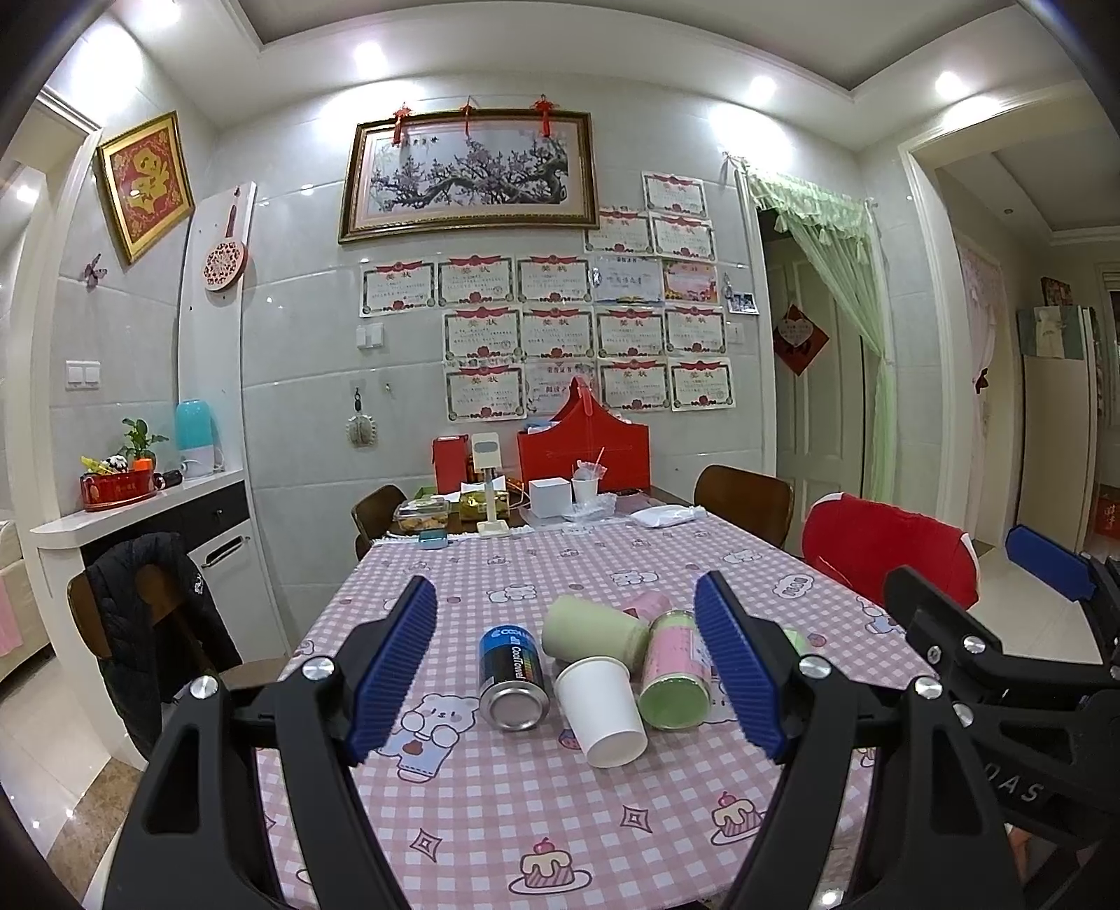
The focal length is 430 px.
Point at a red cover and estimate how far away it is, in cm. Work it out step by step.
Location: (585, 428)
Edges: (518, 434), (648, 434)
Size in the image = 648 − 518 = 130 px
True size ≈ 41.5 cm
Distance from the camera = focal length × true size ÷ size in the image = 430 × 41.5 ÷ 130 = 137.3 cm
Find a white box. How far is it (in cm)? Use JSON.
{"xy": [550, 497], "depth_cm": 113.4}
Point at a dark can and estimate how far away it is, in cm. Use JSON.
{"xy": [511, 674], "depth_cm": 36.0}
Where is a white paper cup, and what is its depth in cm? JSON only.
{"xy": [593, 690], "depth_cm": 33.9}
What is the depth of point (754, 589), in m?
0.618
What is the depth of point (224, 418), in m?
1.269
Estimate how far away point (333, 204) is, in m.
1.253
